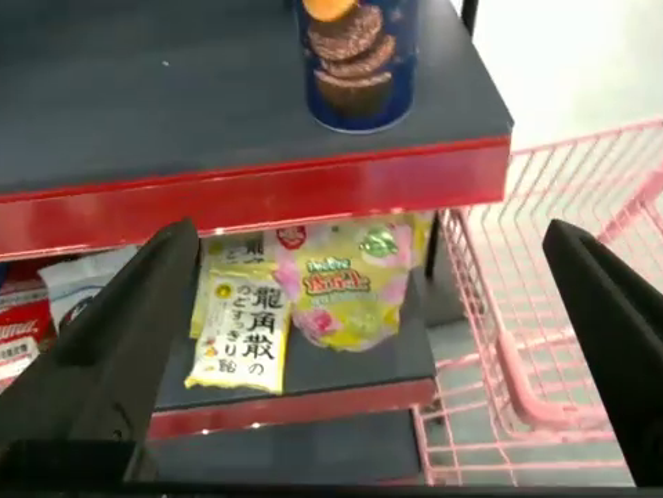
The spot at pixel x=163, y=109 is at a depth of 29 cm.
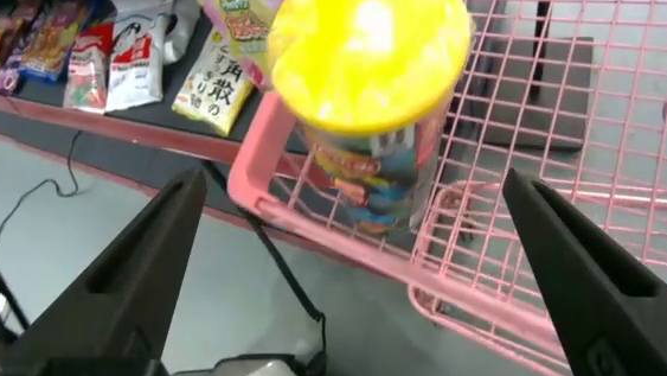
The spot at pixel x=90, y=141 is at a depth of 136 cm.
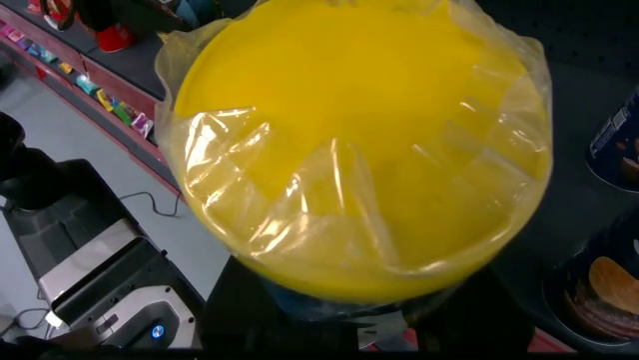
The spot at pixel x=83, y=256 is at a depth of 48 cm.
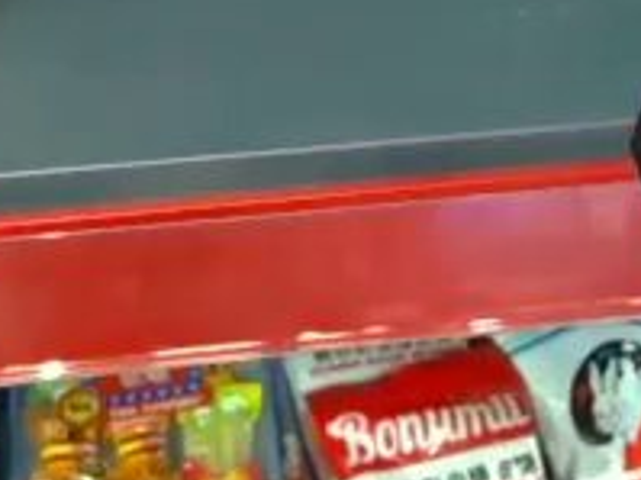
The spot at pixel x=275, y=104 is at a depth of 25 cm.
